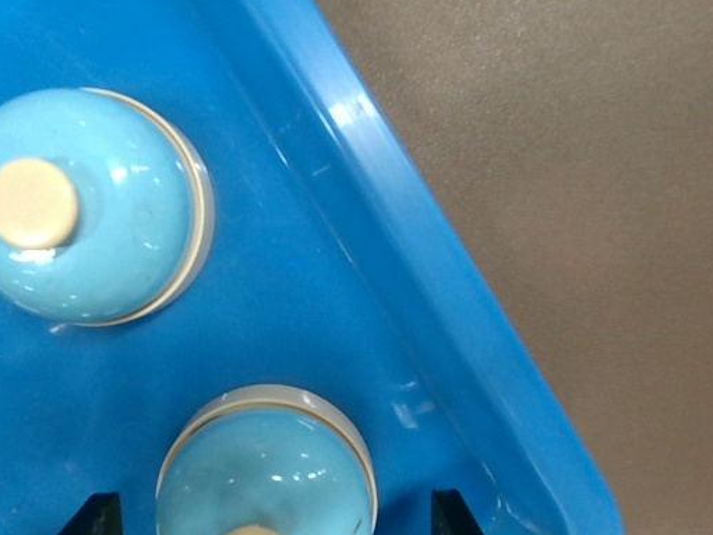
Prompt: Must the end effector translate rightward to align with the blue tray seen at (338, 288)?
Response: yep

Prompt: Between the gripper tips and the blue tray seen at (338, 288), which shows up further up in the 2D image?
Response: the blue tray seen at (338, 288)

